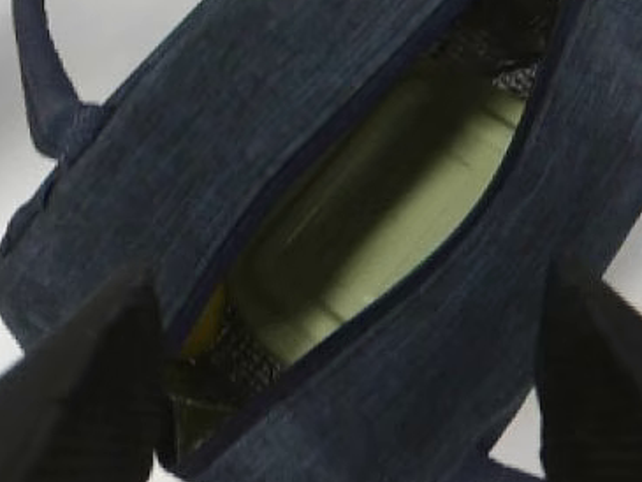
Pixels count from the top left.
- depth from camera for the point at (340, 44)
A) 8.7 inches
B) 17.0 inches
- A)
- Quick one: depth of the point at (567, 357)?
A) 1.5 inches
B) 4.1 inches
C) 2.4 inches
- B)
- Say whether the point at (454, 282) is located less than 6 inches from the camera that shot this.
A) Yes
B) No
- B)
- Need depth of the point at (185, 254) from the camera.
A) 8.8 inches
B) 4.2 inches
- A)
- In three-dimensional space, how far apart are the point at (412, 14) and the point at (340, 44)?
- 0.8 inches
